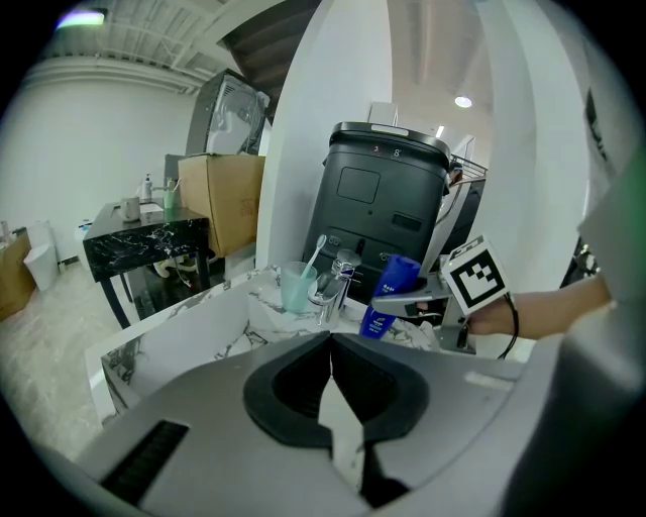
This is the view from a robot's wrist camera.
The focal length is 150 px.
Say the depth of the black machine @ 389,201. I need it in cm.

Around 53.4 cm.

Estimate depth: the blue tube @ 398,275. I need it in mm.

219 mm, roughly.

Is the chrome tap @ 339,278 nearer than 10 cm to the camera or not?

Nope

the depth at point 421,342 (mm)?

267 mm from the camera.

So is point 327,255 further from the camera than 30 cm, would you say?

Yep

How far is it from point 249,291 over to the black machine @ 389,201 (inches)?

Best guess: 21.7 in.

